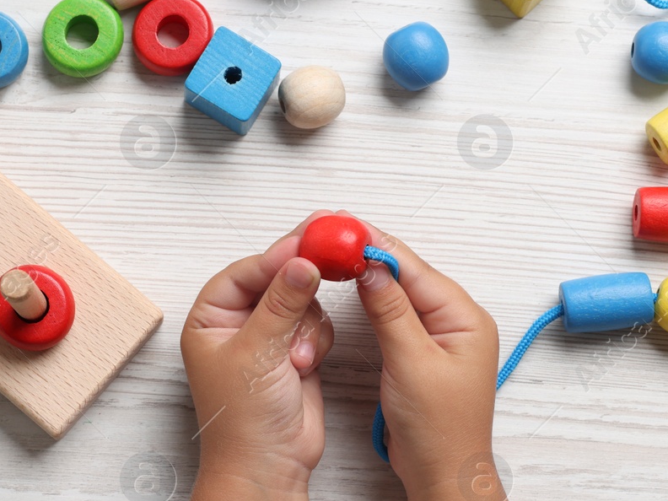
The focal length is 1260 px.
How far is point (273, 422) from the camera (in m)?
0.393
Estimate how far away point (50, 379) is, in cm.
40.9
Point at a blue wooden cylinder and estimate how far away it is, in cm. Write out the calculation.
Position in the image: (607, 302)
Edge pixels: (562, 309), (654, 296)
Size in pixels = sqrt((654 - 562)^2 + (309 - 296)^2) = 93 px
Physical size ≈ 3.1 cm
Distance = focal length * physical size / size in pixels = 1260 * 3.1 / 93 = 42.0 cm
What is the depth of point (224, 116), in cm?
42.0
